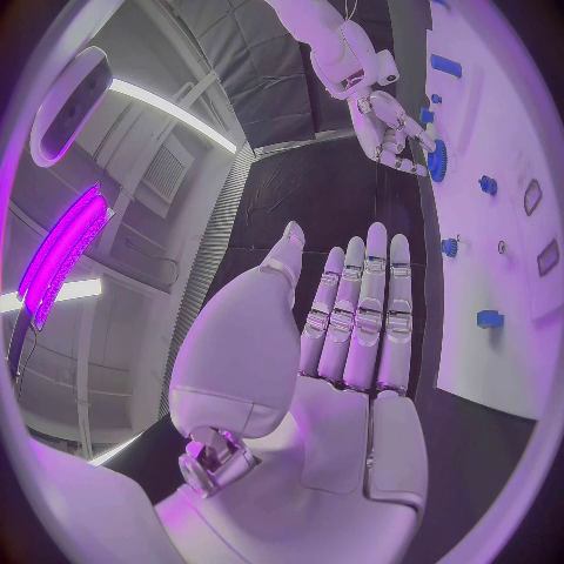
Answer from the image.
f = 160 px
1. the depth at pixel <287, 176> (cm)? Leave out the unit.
112
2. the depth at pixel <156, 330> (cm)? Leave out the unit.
146
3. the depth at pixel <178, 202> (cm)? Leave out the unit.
174
